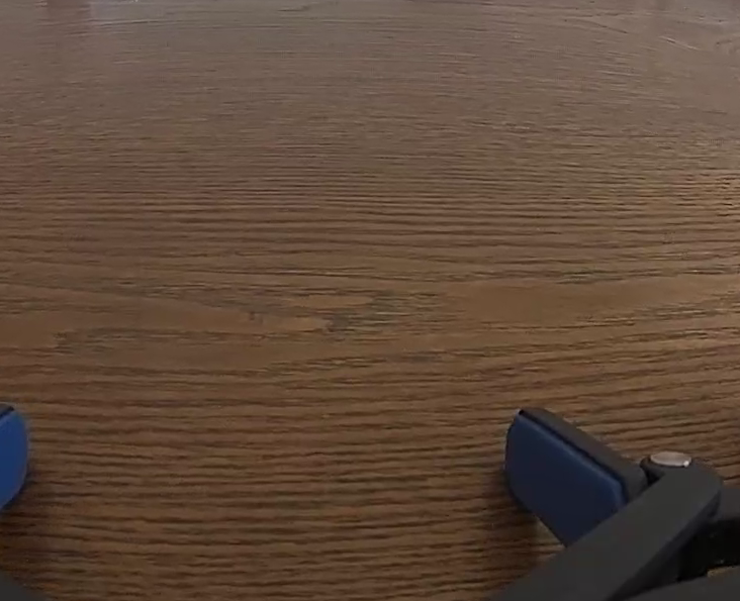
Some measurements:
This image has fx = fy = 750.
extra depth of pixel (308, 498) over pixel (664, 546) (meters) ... 0.072
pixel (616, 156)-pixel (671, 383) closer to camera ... pixel (671, 383)
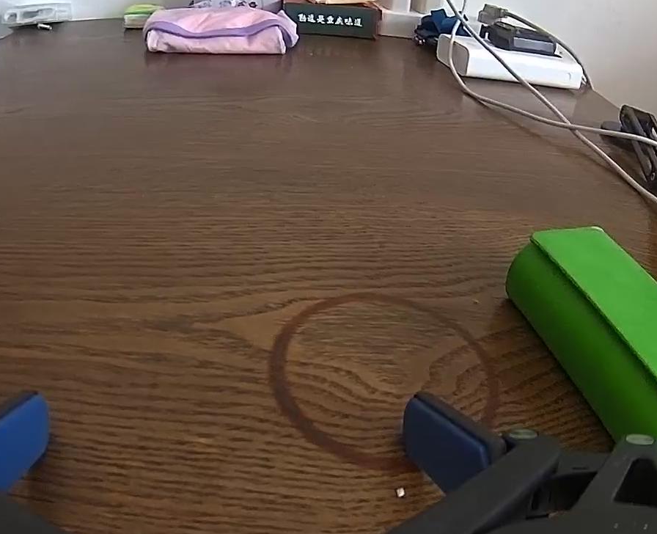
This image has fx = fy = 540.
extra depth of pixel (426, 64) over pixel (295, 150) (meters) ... 0.203
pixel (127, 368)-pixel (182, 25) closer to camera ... pixel (127, 368)
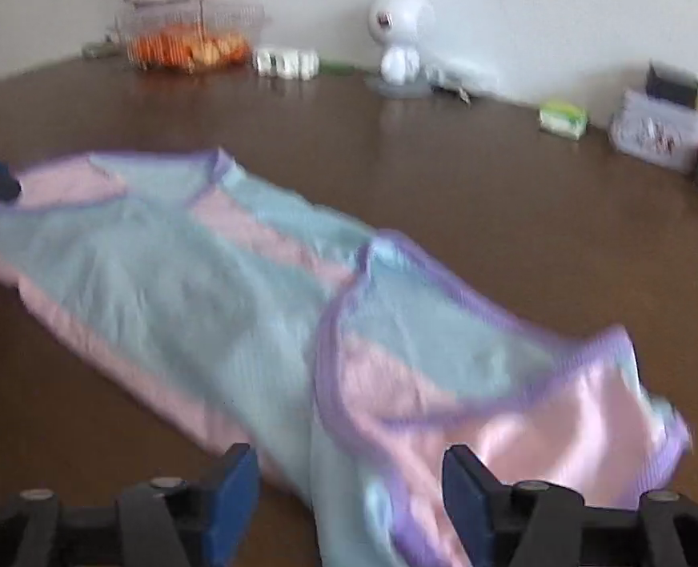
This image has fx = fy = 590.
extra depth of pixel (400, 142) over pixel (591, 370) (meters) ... 0.291
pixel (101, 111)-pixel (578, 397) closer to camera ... pixel (578, 397)
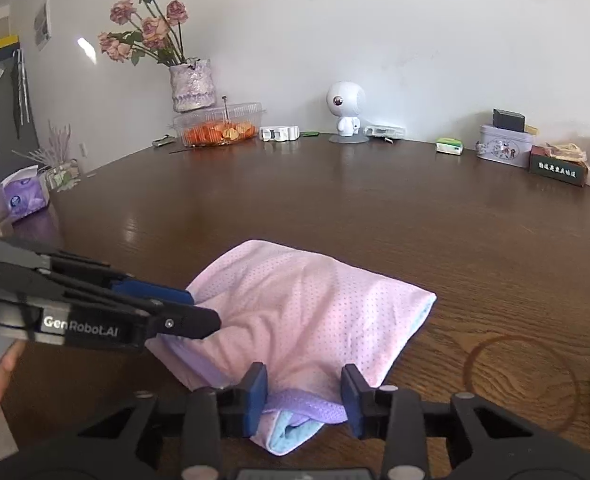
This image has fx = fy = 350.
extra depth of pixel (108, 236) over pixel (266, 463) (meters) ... 0.276
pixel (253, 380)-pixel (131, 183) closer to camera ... pixel (253, 380)
